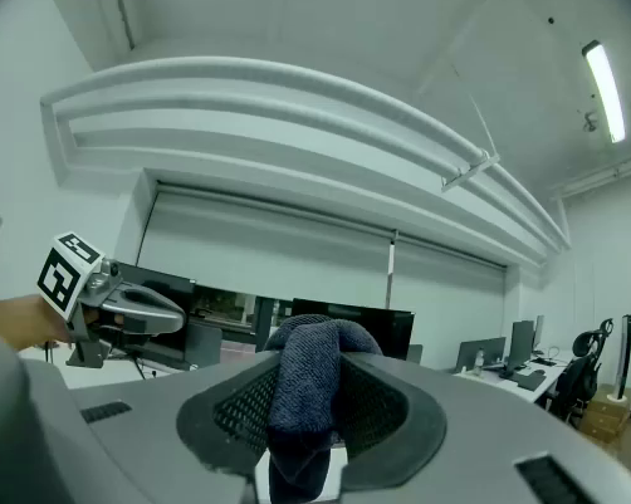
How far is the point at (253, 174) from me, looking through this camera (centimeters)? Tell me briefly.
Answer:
About 104.7 centimeters.
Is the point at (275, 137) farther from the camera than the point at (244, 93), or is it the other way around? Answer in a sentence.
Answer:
That would be the point at (275, 137).
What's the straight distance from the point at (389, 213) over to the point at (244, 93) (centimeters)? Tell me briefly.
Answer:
Estimated: 107.7 centimeters.
